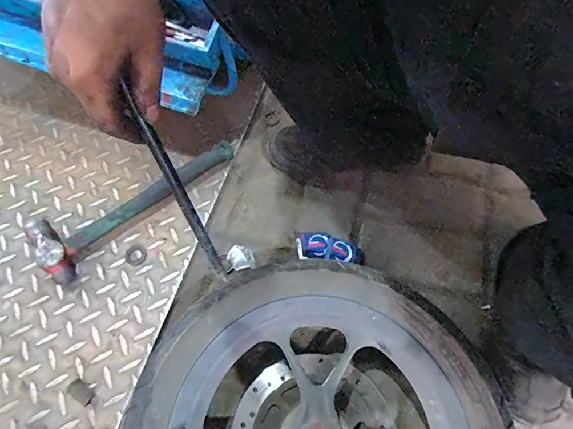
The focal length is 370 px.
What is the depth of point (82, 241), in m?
0.61
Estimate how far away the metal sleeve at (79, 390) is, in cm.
48.7
